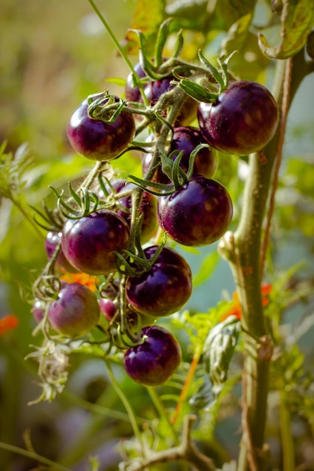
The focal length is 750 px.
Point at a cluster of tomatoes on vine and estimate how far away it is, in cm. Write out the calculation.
Position in the image: (146, 205)
Edges: (83, 335), (202, 58)
Size in the image = √((202 - 83)² + (335 - 58)²) = 301 px
Actual size ≈ 12.8 cm
Depth = focal length × actual size / size in the image = 750 × 12.8 / 301 = 31.9 cm
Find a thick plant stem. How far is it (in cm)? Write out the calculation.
Position in the image: (253, 277)
Edges: (244, 469), (277, 63)
Size in the image = √((277 - 244)² + (469 - 63)²) = 407 px
Actual size ≈ 20.9 cm
Depth = focal length × actual size / size in the image = 750 × 20.9 / 407 = 38.5 cm
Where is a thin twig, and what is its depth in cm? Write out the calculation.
Position in the image: (277, 159)
Edges: (260, 278), (291, 57)
Size in the image = √((291 - 260)² + (278 - 57)²) = 223 px
Actual size ≈ 10.9 cm
Depth = focal length × actual size / size in the image = 750 × 10.9 / 223 = 36.7 cm
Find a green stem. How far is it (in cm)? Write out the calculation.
Position in the image: (126, 406)
Edges: (105, 360), (144, 455)
Size in the image = √((144 - 105)² + (455 - 360)²) = 103 px
Actual size ≈ 5.5 cm
Depth = focal length × actual size / size in the image = 750 × 5.5 / 103 = 40.0 cm
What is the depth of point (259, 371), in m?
0.401
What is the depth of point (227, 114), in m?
0.305
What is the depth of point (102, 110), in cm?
30.6
